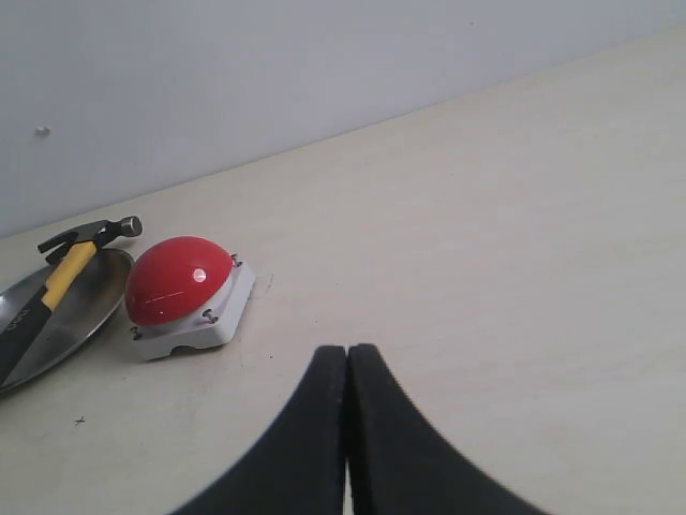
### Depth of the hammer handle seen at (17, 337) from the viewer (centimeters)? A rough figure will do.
45

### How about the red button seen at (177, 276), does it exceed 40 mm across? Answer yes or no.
Yes

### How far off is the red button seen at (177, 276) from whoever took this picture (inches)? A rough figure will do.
17

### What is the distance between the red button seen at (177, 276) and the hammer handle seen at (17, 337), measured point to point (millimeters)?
156

